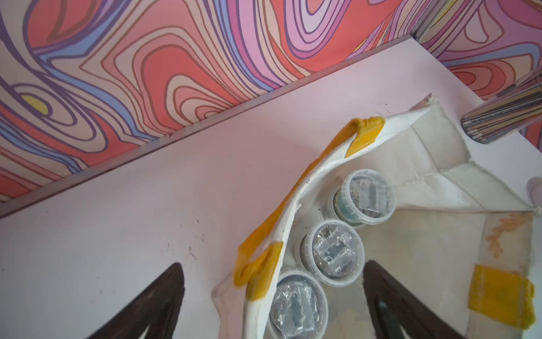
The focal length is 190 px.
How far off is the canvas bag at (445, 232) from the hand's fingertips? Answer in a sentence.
The straight-line distance between the gripper tips and the canvas bag at (445, 232) is 0.246m.

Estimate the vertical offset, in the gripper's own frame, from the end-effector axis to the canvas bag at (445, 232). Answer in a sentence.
The up/down offset of the canvas bag at (445, 232) from the tool axis, in gripper coordinates, is 0.080m down.

